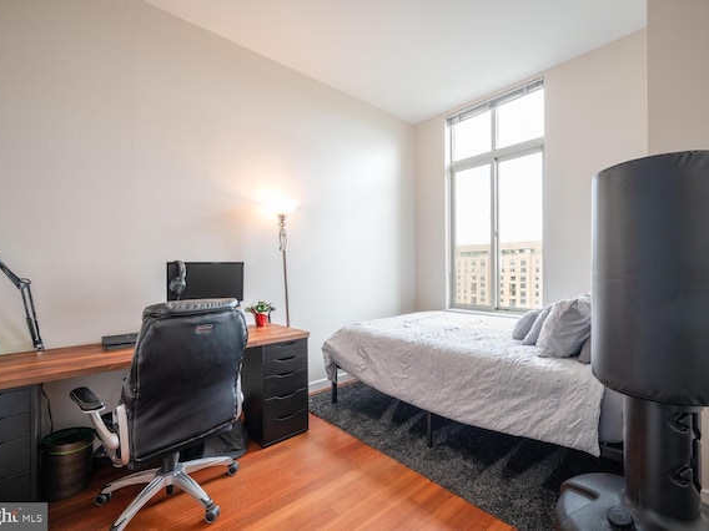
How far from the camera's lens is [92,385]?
85.4 inches

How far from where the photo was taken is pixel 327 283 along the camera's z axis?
350 cm

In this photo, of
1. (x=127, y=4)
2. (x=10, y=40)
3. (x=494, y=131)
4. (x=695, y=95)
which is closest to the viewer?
(x=695, y=95)

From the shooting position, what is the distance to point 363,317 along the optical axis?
3.85 m

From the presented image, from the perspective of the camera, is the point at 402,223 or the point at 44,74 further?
the point at 402,223

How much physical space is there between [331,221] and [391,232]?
977 millimetres

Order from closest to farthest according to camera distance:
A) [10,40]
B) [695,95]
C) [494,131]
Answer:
[695,95], [10,40], [494,131]

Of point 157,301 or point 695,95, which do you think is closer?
point 695,95

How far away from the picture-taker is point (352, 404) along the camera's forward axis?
296cm

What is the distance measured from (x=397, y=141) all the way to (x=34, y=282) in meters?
3.80

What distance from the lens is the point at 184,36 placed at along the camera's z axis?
8.46 ft

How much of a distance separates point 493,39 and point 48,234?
3.62 meters

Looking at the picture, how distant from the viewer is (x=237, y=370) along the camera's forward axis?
1764 mm

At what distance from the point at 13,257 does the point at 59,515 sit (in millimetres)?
1442

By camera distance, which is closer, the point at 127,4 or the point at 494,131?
the point at 127,4

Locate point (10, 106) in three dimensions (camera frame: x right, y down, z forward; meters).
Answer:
(-2.02, -0.94, 1.96)

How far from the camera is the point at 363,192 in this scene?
12.7 ft

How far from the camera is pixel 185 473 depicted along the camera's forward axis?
183 centimetres

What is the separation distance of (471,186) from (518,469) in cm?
310

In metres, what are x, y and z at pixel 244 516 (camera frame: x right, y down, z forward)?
(-0.55, 1.26, 1.64)

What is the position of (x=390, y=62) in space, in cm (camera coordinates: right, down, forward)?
(34, -194, 310)

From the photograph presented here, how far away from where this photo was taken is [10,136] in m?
1.96

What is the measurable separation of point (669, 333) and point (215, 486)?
223 centimetres
